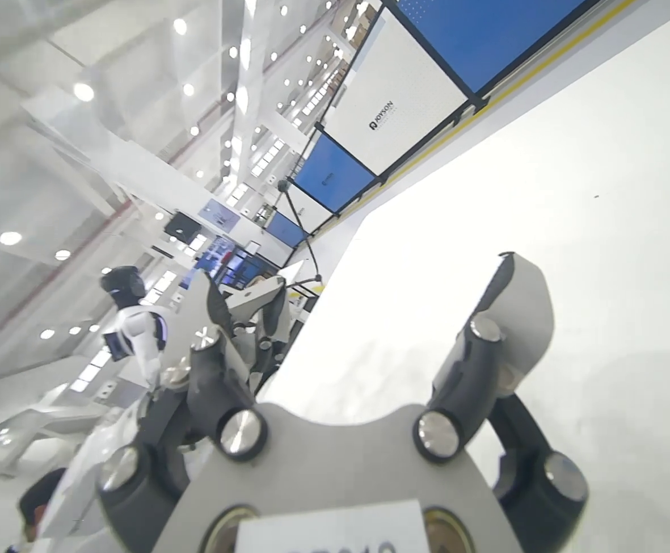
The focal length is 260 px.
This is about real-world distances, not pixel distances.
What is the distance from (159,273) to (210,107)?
3195mm

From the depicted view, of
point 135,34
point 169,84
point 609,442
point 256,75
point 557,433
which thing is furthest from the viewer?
point 256,75

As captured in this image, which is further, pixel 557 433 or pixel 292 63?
pixel 292 63

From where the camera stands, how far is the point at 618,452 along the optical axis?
4.73 inches

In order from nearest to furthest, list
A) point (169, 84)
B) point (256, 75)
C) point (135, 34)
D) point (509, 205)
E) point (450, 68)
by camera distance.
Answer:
point (509, 205) < point (450, 68) < point (135, 34) < point (169, 84) < point (256, 75)

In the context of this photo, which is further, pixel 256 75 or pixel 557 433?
pixel 256 75

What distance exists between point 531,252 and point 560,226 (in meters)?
0.033

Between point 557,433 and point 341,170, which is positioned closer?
point 557,433

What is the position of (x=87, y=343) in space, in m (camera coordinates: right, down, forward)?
(-4.349, 1.137, 5.206)

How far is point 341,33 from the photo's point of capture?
482.3 cm

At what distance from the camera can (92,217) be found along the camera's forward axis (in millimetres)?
4498

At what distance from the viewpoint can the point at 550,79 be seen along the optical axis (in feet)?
3.962

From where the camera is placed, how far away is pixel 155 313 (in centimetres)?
138.3

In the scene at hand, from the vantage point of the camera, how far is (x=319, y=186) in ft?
11.538

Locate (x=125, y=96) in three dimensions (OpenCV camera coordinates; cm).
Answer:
(-282.2, -247.3, 359.2)

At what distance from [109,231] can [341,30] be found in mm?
5823

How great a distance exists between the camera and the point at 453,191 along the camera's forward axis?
0.386 m

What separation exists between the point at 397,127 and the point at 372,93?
1.197 feet

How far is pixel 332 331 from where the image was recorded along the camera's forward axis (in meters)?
0.497

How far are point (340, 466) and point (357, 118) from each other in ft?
9.072

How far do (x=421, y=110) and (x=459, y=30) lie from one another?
1.988 ft

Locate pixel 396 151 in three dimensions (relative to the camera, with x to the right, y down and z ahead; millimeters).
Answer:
(643, -1294, 2444)

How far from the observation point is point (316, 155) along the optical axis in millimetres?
3007
